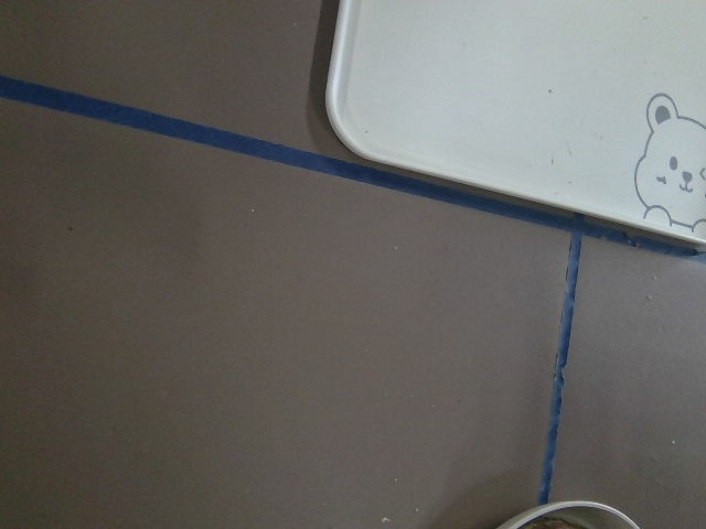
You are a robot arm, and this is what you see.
Say the depth of pixel x=196, y=81. Roughly is fine.
269 millimeters
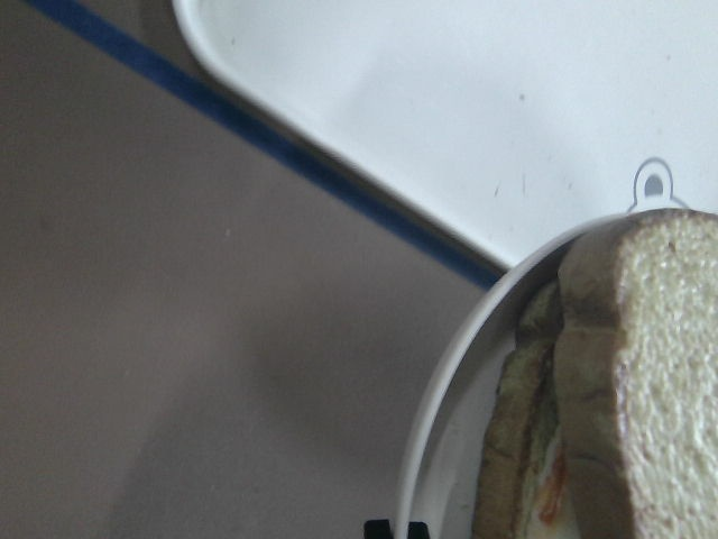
Say the depth of pixel x=404, y=152. Roughly is fine.
237 millimeters
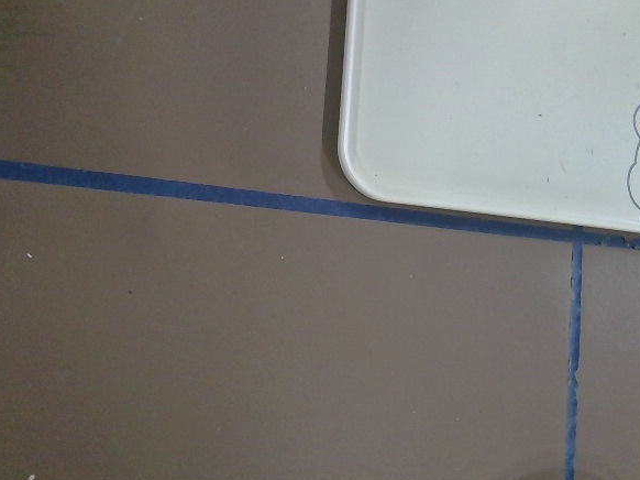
Say the depth of pixel x=228, y=184. Roughly is fine.
307 millimeters
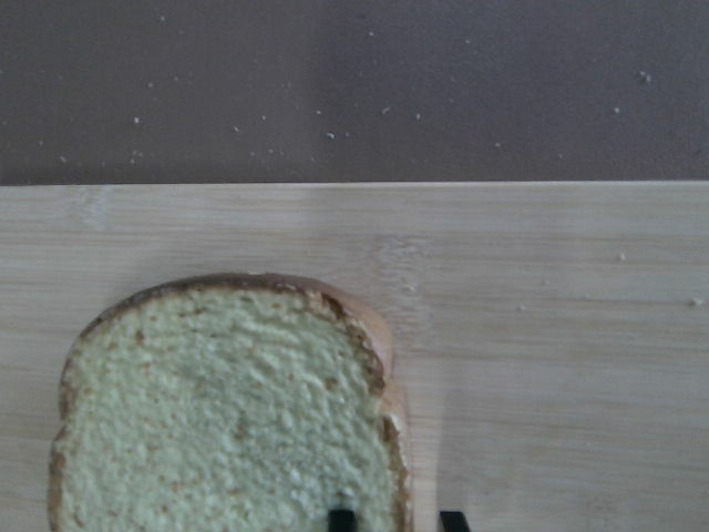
Say the depth of pixel x=654, y=261. Roughly is fine.
153 millimeters
